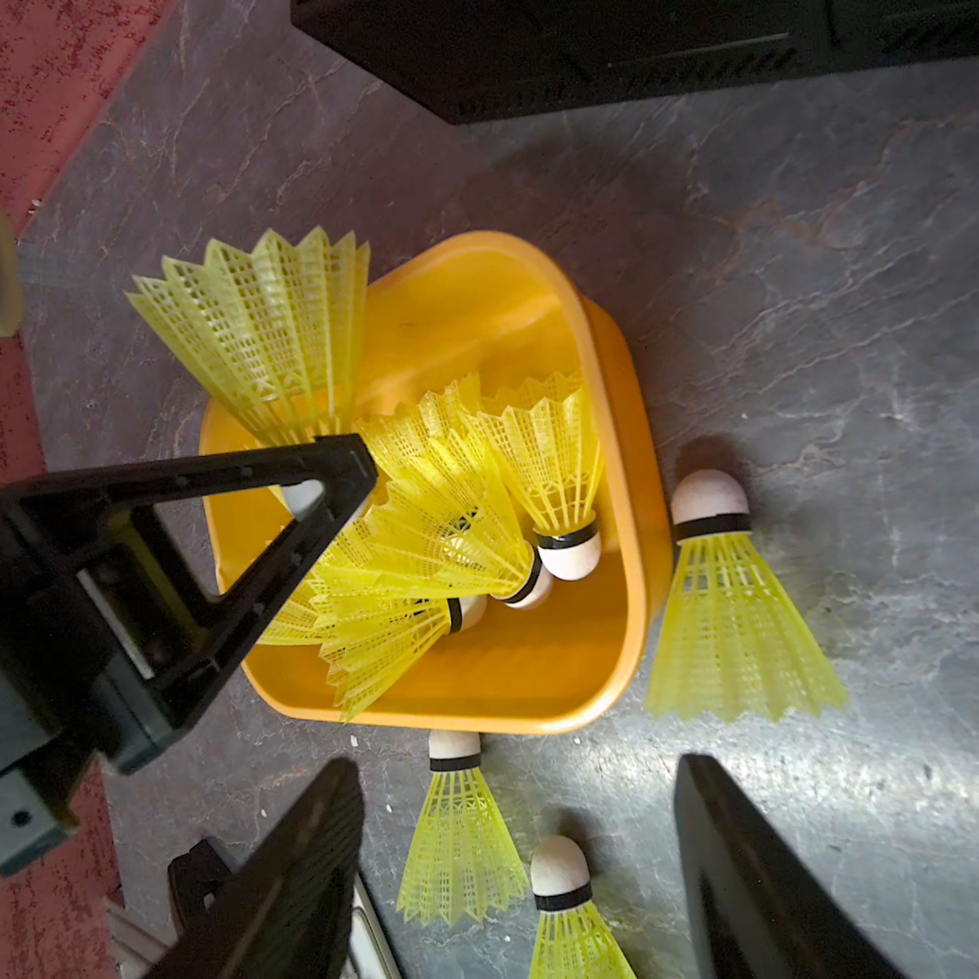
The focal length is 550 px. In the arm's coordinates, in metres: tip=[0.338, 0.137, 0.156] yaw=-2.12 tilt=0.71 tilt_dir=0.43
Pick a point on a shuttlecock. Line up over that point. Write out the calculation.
Shuttlecock: pixel (741, 661)
Where the gripper would land: (701, 623)
Offset right in the picture ≈ 0.014 m
Offset up in the picture ≈ -0.007 m
Picture right, in the arm's axes = (cos(yaw), sin(yaw)) = (cos(-2.12), sin(-2.12)) = (-0.522, -0.853)
Picture up, in the arm's axes = (-sin(yaw), cos(yaw)) = (0.853, -0.522)
Move = offset right × picture right + offset up × picture up = 0.014 × (-0.522, -0.853) + (-0.007) × (0.853, -0.522) = (-0.013, -0.008) m
Target = tip + move = (0.338, 0.137) + (-0.013, -0.008) = (0.325, 0.129) m
Length of the move = √((-0.013)² + (-0.008)²) = 0.015 m
Lined up before the move (within 0.02 m)? 0.015 < 0.02, so yes
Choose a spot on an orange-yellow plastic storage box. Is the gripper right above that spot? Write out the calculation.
Orange-yellow plastic storage box: pixel (480, 307)
Where the gripper would land: (701, 623)
Offset right in the picture ≈ -0.101 m
Offset up in the picture ≈ 0.106 m
Picture right, in the arm's axes = (cos(yaw), sin(yaw)) = (cos(-2.12), sin(-2.12)) = (-0.522, -0.853)
Picture up, in the arm's axes = (-sin(yaw), cos(yaw)) = (0.853, -0.522)
Move = offset right × picture right + offset up × picture up = -0.101 × (-0.522, -0.853) + 0.106 × (0.853, -0.522) = (0.143, 0.031) m
Target = tip + move = (0.338, 0.137) + (0.143, 0.031) = (0.481, 0.168) m
Length of the move = √(0.143² + 0.031²) = 0.146 m
Lined up (within 0.02 m)? 0.146 ≥ 0.02, so no
